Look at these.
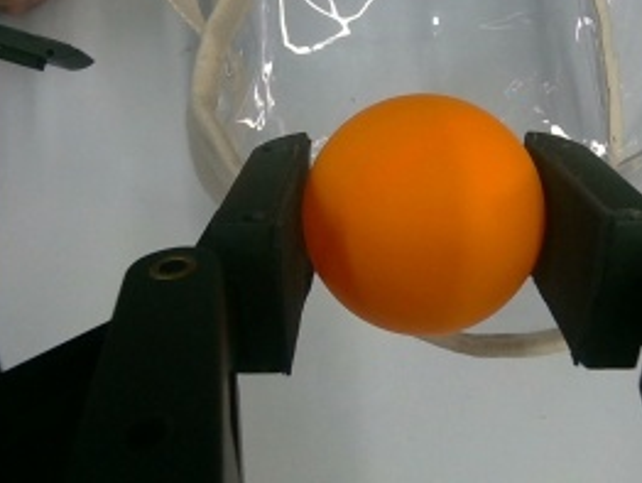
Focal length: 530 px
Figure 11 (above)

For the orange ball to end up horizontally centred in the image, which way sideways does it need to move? Left.
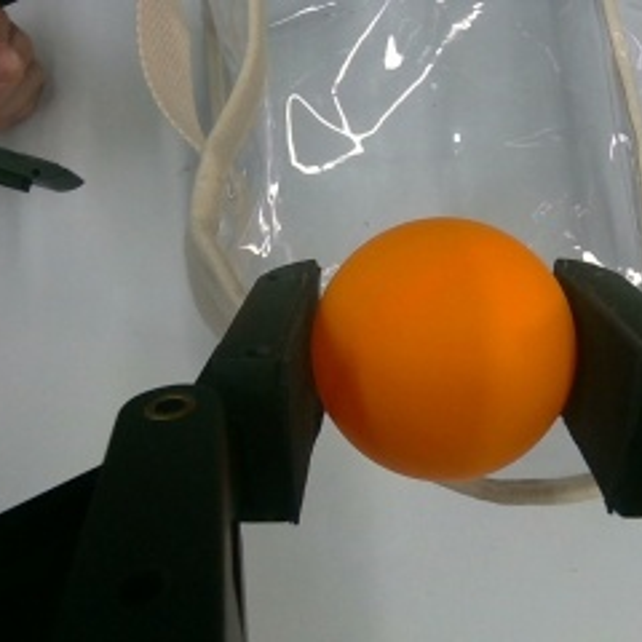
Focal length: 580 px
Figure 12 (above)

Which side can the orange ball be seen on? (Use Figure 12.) Right.
